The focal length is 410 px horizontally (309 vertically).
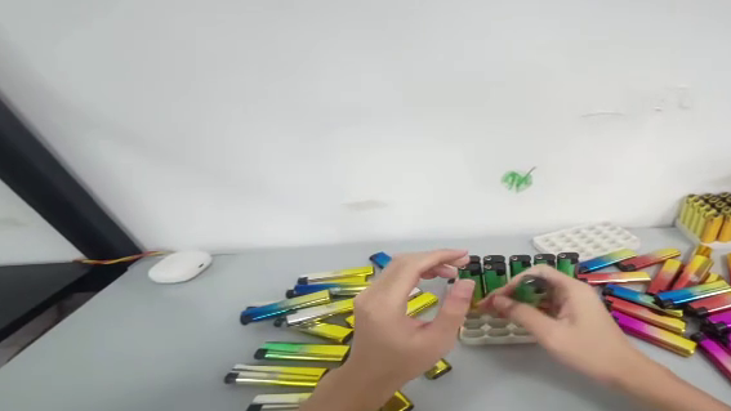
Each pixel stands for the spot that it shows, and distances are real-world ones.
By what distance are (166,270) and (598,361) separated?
1.649 ft

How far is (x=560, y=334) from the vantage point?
24.2 cm

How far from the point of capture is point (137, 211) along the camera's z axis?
26.51 inches

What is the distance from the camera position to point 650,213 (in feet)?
1.482

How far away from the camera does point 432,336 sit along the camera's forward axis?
262 mm

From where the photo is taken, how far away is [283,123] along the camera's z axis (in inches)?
23.20

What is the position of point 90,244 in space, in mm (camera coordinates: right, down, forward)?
(-315, 66, 656)

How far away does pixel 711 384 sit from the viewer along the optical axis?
0.813 ft

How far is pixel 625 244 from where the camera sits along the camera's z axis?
0.432 metres

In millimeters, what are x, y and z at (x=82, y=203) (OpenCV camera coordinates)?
(-302, -1, 618)

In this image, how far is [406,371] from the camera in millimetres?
264

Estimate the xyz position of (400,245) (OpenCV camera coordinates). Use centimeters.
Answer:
(4.6, 6.8, 54.8)

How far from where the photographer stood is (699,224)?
0.392 metres

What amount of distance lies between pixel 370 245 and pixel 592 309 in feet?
1.129
